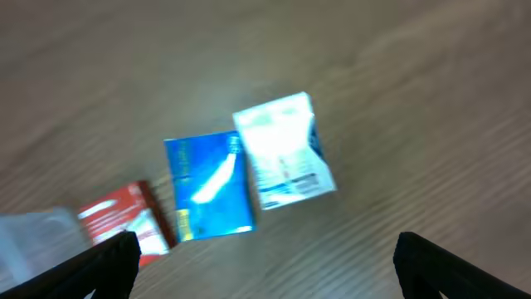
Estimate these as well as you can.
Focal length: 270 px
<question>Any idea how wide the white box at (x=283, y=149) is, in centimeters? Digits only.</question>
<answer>7.6</answer>
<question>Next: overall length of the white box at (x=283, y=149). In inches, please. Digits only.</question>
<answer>4.4</answer>
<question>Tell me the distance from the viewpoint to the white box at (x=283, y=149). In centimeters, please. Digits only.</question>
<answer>28.9</answer>
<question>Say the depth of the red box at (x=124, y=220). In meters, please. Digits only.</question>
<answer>0.297</answer>
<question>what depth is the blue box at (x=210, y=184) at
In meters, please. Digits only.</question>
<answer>0.298</answer>
